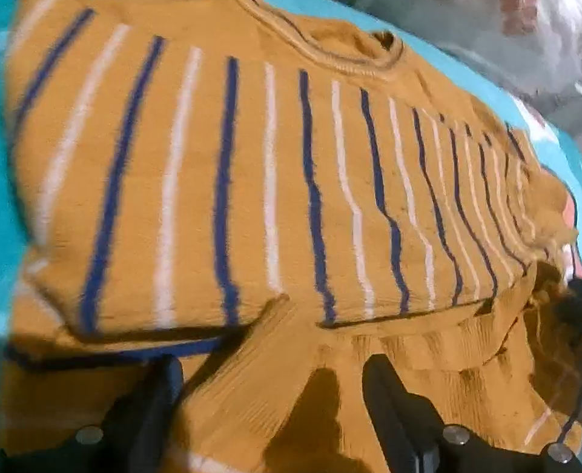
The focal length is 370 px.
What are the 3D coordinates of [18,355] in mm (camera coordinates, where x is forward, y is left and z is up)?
(92, 87, -37)

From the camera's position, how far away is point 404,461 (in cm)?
6.9

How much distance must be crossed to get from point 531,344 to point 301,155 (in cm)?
20.1

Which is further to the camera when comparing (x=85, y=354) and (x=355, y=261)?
(x=355, y=261)

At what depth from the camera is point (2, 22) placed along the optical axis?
139 mm

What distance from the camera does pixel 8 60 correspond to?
0.341 feet

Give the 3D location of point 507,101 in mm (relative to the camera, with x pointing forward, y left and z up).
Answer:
(430, -301, 191)

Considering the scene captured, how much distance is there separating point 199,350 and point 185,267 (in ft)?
0.100

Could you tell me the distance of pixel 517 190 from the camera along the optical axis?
274 millimetres

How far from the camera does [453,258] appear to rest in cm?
18.9

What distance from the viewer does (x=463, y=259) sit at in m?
0.194

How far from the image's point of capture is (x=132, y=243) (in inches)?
4.14

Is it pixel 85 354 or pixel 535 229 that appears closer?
pixel 85 354

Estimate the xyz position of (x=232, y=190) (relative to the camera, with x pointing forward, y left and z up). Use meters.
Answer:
(0.140, 0.022, 0.018)

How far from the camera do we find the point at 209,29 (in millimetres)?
190

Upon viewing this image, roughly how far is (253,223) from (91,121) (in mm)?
72

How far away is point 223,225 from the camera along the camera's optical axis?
129mm

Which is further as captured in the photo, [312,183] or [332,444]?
[312,183]

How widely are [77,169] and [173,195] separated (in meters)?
0.035

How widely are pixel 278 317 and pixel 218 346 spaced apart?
0.024 m

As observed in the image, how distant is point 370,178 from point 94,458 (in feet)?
0.548

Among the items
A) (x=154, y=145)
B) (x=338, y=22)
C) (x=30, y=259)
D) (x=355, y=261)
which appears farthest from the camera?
(x=338, y=22)

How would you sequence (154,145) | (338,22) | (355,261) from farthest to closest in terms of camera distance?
(338,22), (355,261), (154,145)
